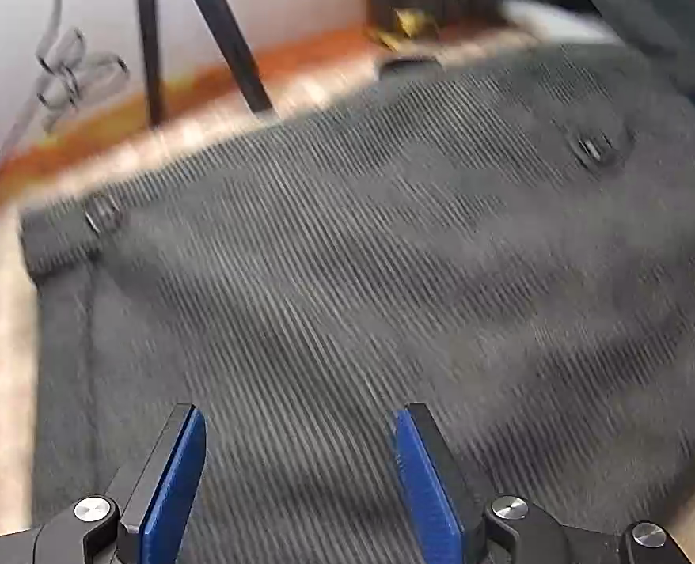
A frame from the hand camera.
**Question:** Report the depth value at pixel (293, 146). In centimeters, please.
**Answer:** Approximately 25.9 centimeters.

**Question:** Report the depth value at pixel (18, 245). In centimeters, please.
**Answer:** Approximately 26.8 centimeters.

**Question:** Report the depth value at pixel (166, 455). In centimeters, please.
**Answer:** Approximately 9.0 centimeters.

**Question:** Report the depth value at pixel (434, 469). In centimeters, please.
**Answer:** Approximately 9.1 centimeters.

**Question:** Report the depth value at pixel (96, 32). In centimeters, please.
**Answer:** Approximately 29.8 centimeters.

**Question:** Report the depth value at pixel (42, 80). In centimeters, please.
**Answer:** Approximately 30.4 centimeters.

